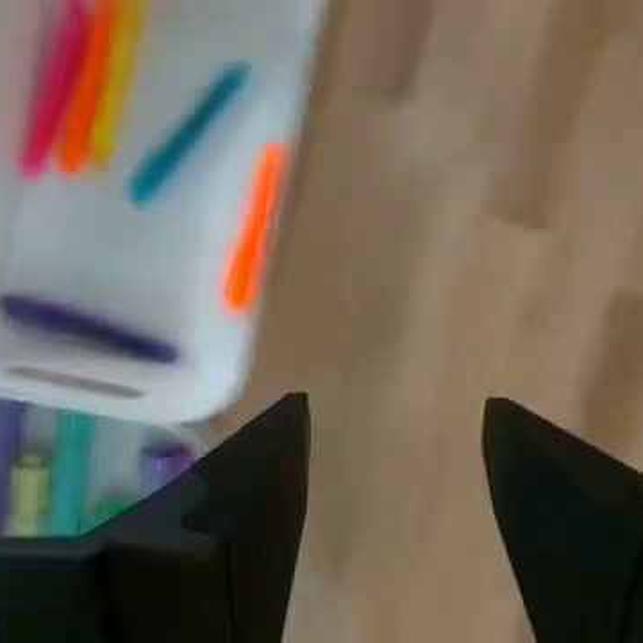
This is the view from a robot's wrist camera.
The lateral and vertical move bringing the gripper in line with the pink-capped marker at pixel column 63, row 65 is 0.147m left and 0.079m up.
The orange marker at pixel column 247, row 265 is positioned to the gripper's left.
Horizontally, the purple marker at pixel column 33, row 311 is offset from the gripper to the left.
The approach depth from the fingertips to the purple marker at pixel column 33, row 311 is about 0.161m.
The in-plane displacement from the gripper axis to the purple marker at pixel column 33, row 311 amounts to 0.163m left and 0.031m down.
